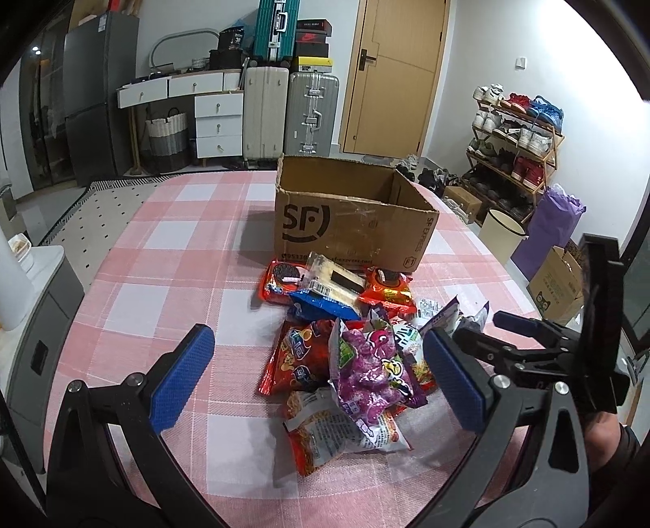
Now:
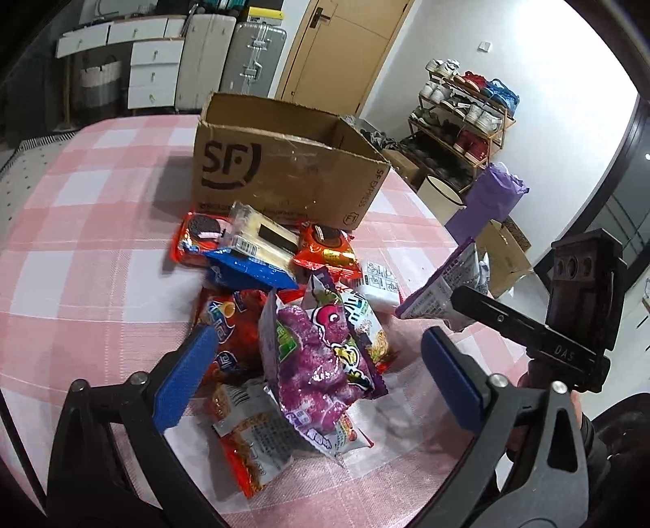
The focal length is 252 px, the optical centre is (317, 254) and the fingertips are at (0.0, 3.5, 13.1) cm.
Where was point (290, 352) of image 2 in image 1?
[348, 360]
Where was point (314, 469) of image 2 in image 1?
[360, 469]
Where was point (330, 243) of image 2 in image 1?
[390, 284]
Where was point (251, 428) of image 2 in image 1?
[315, 421]
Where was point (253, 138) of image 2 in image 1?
[322, 201]
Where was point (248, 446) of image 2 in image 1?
[310, 436]
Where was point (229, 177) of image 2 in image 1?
[305, 232]
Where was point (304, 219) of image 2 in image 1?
[369, 264]
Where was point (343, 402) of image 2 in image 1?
[385, 399]
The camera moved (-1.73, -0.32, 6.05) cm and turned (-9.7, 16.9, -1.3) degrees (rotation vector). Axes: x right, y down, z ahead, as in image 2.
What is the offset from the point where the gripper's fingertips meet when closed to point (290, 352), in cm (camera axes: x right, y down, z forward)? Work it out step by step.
Match in image 1: (348, 360)
Lens distortion: too large to triangulate
Depth ≈ 12.5 cm
Right of the camera ≈ -1.4 cm
Down from the camera ≈ 5.2 cm
From the fingertips = (right, down, depth) - fingertips = (-1.4, 5.2, 12.5) - (0.0, 3.5, 13.1) = (-1.4, 1.7, -0.6) cm
Would the fingertips close on that exact spot? maybe
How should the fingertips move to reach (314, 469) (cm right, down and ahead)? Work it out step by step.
Match in image 1: (360, 469)
Lens distortion: large, but it mostly cancels out here
With the camera's turn undone = (360, 469) rotated by (9.7, -16.9, 1.3) degrees = (280, 403)
Shift in y = 403 - 469 = -66 px
Pixels from centre = 403 - 254 = 149 px
Depth = (focal length · move down - pixels from centre · move ahead) / shift = (252 · (-0.32) - 149 · 6.05) / (-66) = (-80.64 - 901.45) / (-66) = -982.09 / (-66) = 14.9 cm
Right of the camera ≈ -0.3 cm
Down from the camera ≈ 17.7 cm
From the fingertips = (right, down, depth) - fingertips = (-0.3, 17.7, 14.9) - (0.0, 3.5, 13.1) = (-0.3, 14.2, 1.8) cm
Would the fingertips close on that exact spot? no
